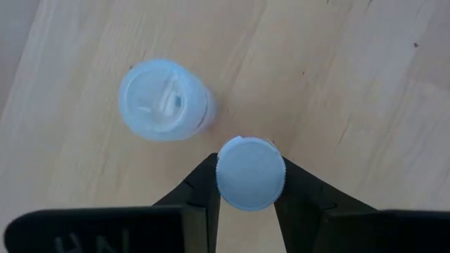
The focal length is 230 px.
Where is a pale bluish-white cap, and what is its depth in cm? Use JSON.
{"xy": [250, 174], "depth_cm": 8.5}
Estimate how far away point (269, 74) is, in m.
0.142
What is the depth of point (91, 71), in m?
0.150
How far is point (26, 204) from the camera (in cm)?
15.6
